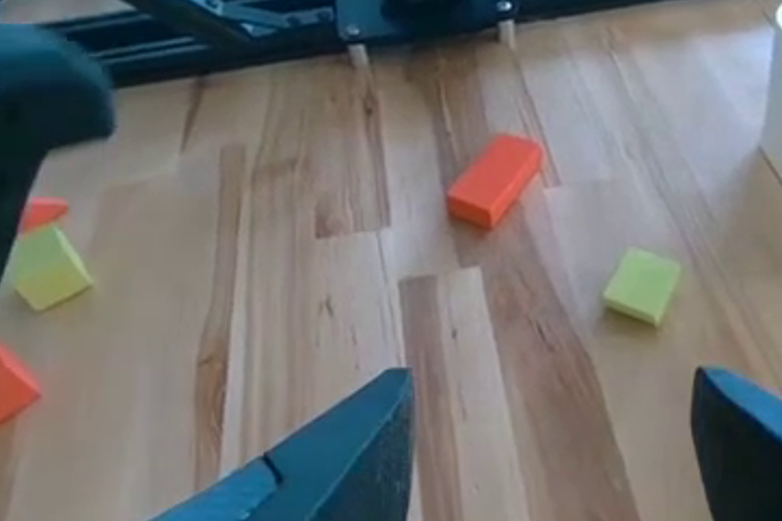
If the screen darkens row by row starting at the top, which of the yellow-green block at (46, 273) or the red block at (504, 169) goes dark first?

the red block

If the wrist camera rolled 180 degrees about its lens axis, on which side of the yellow-green block at (46, 273) would the light green block at (638, 295) appear, left or right?

left

Reading the image line by line, starting at the top like a page of text, which of the red block at (504, 169) or the light green block at (638, 295) comes earlier?

the red block

If this photo were printed on thin paper and viewed from the front, which side would the light green block at (638, 295) be on, left or right?

right

If I exchange the positions of the red block at (504, 169) and the yellow-green block at (46, 273), which way does the red block at (504, 169) travel in this photo, left or right?

left

